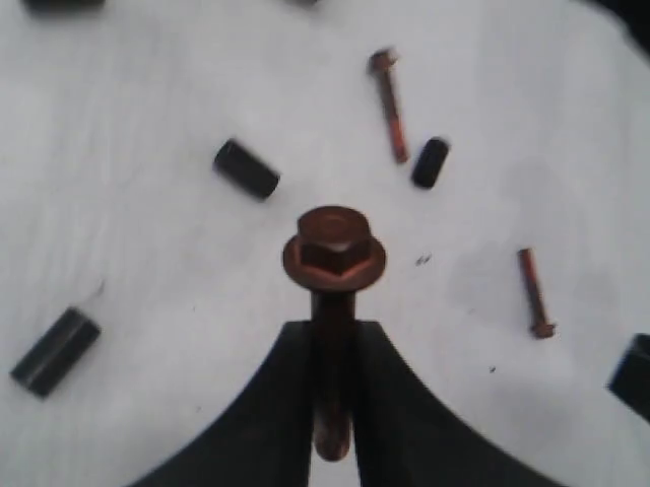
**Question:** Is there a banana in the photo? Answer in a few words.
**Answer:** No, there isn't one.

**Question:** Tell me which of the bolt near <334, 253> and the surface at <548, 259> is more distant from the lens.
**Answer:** The surface at <548, 259>

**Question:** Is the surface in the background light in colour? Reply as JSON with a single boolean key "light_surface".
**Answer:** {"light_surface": true}

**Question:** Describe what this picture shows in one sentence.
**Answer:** A reddish-brown flanged bolt is held up close to the camera between dark gripper fingers, above a pale surface scattered with more bolts and short black cylindrical pieces.

